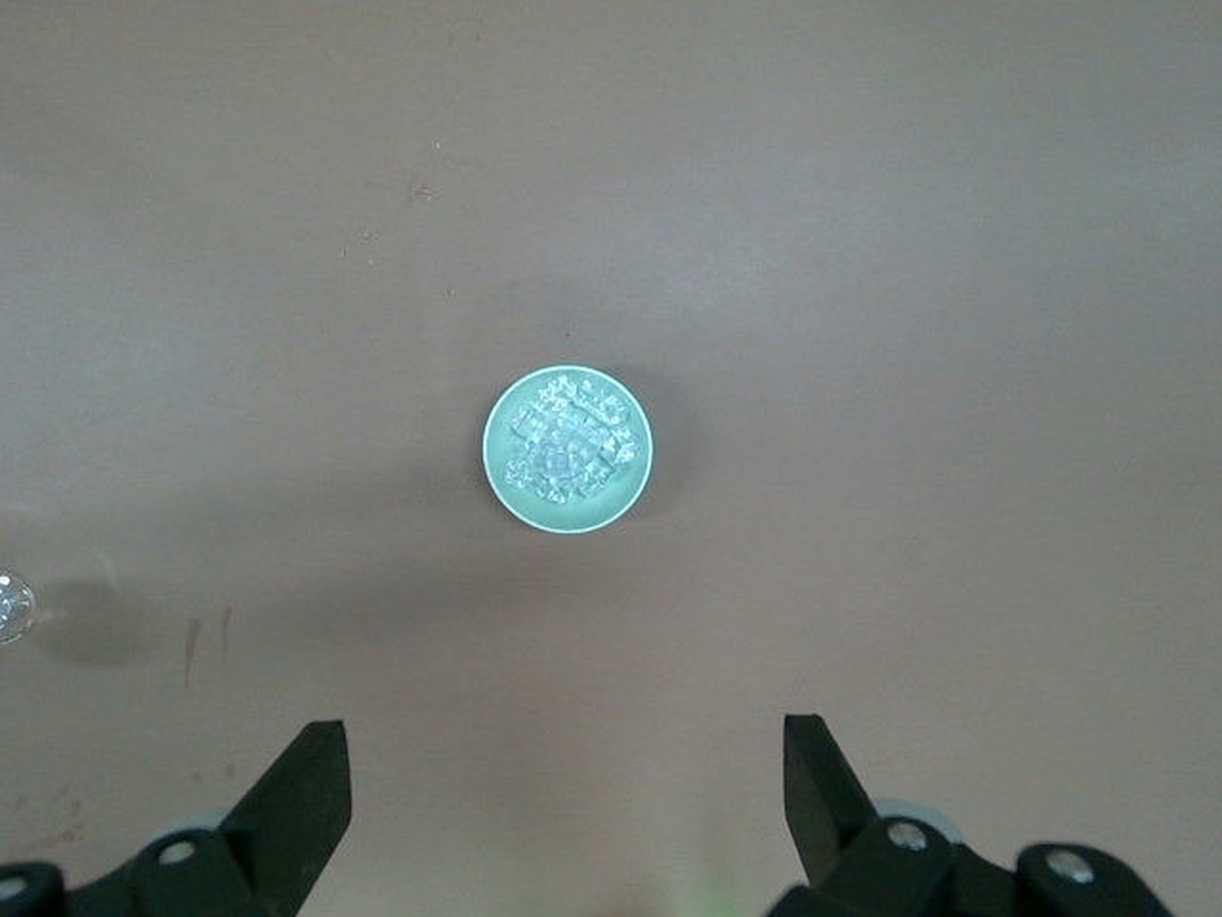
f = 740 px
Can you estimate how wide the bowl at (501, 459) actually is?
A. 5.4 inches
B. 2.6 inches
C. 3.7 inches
A
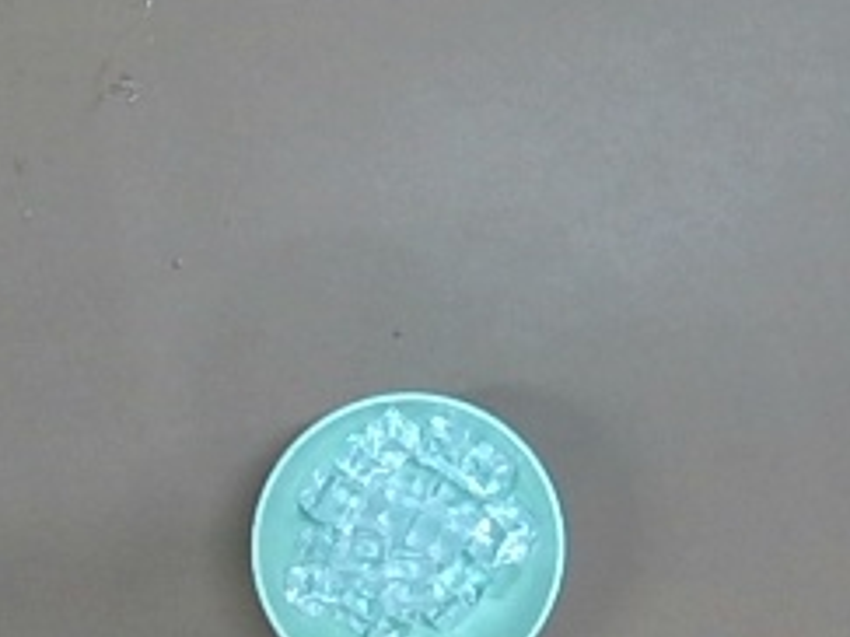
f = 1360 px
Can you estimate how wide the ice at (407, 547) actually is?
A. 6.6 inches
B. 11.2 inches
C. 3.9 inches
C
